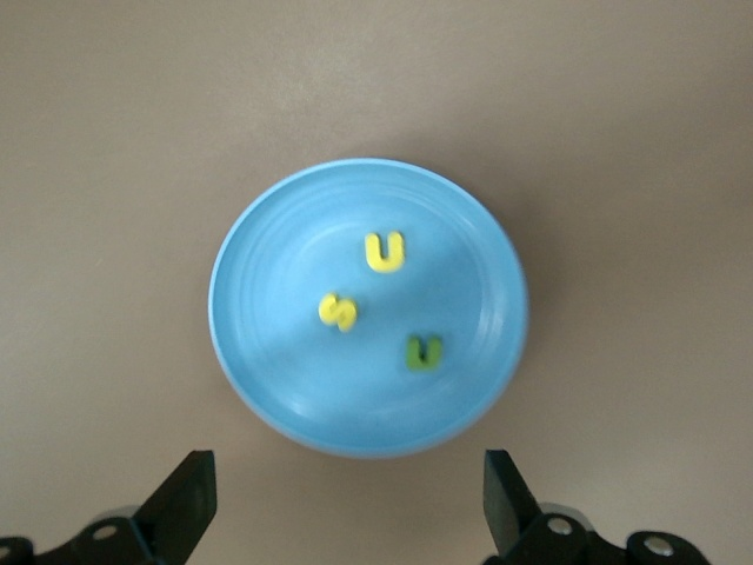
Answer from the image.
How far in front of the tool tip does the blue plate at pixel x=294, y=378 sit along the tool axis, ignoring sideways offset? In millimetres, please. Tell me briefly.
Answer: Roughly 150 mm.
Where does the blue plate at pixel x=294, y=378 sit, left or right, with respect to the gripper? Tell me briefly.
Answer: Left, no doubt.
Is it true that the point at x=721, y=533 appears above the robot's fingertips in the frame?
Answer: No.
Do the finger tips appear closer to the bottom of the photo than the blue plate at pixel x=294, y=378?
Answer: Yes.
